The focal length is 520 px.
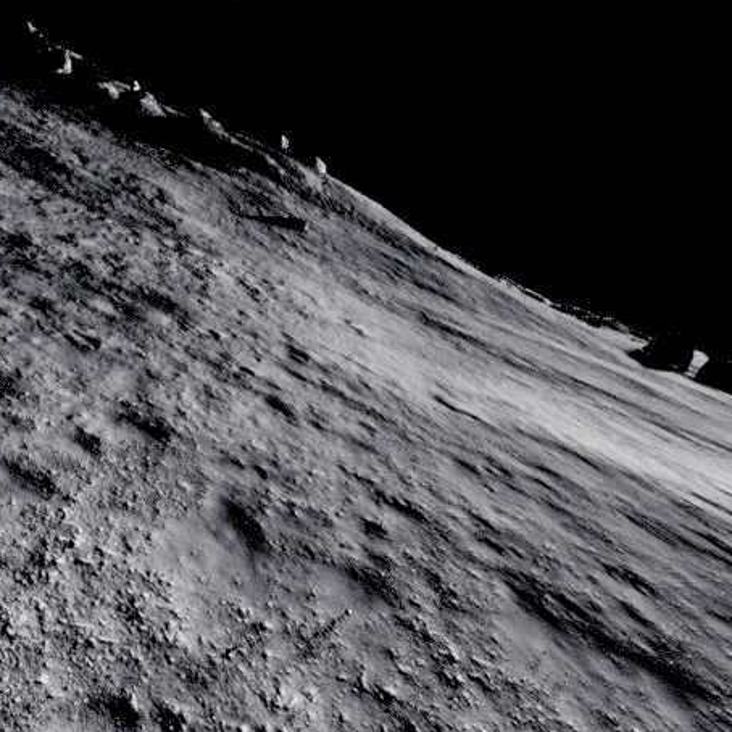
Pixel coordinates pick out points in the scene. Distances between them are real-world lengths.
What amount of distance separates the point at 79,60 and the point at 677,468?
80.0m

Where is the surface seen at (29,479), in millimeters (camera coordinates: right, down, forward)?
(-3770, 1282, 5551)

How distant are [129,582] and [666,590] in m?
8.49

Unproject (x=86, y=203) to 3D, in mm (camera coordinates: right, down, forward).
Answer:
(-14388, -8232, 26547)

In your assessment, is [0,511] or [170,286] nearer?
[0,511]

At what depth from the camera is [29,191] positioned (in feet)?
80.4

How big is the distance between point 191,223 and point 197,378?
83.2ft

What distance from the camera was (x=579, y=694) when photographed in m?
5.58

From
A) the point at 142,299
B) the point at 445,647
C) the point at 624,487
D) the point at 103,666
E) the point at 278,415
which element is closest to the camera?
the point at 103,666

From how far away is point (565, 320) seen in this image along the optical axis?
76.2m

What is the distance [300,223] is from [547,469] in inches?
1511

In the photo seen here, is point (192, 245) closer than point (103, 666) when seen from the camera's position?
No

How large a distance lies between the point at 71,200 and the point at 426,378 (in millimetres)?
20500

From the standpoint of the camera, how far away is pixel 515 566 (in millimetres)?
7633

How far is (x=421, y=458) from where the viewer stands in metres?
10.4

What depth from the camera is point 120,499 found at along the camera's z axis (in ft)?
19.1

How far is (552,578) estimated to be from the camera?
7.71 m

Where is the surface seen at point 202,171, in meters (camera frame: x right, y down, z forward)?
(-16.39, -19.18, 52.27)

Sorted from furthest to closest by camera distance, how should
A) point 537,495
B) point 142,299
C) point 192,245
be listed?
point 192,245, point 142,299, point 537,495

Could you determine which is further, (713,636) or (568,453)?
(568,453)

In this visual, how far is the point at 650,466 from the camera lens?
55.8ft

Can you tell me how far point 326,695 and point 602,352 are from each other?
6397 cm

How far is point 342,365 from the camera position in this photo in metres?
15.6
